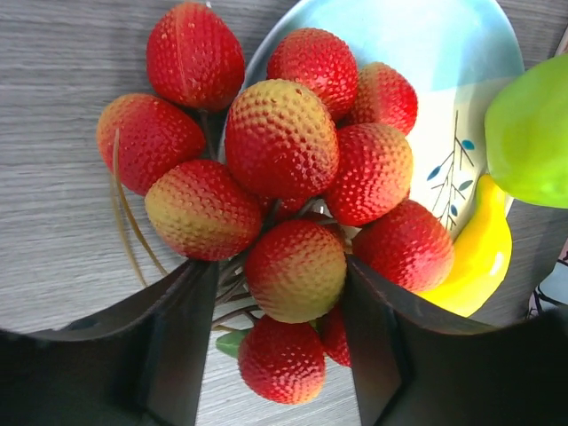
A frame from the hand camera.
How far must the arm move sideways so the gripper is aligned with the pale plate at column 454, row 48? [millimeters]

Around 97 mm right.

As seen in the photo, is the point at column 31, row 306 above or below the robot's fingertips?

The point at column 31, row 306 appears below the robot's fingertips in the photo.

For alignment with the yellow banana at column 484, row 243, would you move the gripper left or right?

It's right for the yellow banana at column 484, row 243.

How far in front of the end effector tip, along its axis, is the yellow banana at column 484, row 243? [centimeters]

About 4.1 cm.

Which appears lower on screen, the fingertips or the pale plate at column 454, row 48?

In the picture, the fingertips appear lower than the pale plate at column 454, row 48.

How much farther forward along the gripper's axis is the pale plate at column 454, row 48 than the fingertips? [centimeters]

10.8 cm ahead.

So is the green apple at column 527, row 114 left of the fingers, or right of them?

Easy: right.

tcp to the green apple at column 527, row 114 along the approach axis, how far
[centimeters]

6.3 cm along the approach axis.

